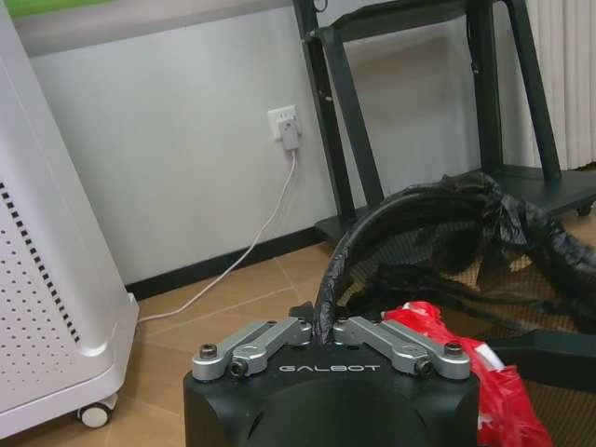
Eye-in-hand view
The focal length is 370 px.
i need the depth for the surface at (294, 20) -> Close to 101.9 cm.
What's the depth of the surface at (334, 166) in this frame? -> 100.6 cm from the camera.
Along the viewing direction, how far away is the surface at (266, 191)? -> Around 112.2 cm.
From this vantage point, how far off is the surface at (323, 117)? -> I'd estimate 96.0 cm.
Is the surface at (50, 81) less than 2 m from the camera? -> yes
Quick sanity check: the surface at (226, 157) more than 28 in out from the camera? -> yes
